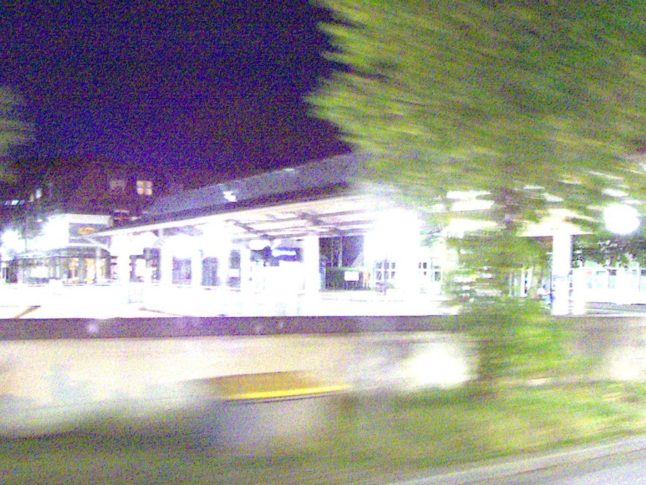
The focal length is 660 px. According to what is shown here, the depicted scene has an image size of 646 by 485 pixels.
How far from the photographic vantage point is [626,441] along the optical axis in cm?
690

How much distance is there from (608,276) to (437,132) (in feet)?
160

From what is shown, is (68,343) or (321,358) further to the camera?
(321,358)

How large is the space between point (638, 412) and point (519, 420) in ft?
6.01

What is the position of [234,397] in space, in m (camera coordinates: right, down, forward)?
(-0.68, 1.14, 5.00)

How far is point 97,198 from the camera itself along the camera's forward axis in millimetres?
56912

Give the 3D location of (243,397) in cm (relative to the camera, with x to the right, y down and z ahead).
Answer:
(-61, 115, 505)

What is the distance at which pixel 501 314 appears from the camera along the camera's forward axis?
7.68 metres

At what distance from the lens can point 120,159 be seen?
6176 centimetres

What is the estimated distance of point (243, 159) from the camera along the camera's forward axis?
236ft

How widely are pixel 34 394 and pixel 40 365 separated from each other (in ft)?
0.85

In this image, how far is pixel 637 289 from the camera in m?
50.2

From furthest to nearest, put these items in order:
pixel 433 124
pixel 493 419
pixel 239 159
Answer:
pixel 239 159 → pixel 433 124 → pixel 493 419

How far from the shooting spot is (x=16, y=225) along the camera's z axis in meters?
70.4

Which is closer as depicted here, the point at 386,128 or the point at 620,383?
the point at 386,128

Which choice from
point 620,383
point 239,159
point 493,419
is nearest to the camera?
point 493,419

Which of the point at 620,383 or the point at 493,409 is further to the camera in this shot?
the point at 620,383

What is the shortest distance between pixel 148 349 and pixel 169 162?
6092 centimetres

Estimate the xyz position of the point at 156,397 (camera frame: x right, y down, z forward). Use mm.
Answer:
(-1678, 1509, 6463)

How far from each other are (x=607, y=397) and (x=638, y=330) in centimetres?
319

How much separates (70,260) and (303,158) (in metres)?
48.4

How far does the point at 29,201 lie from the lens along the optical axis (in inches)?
2513

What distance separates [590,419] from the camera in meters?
7.20
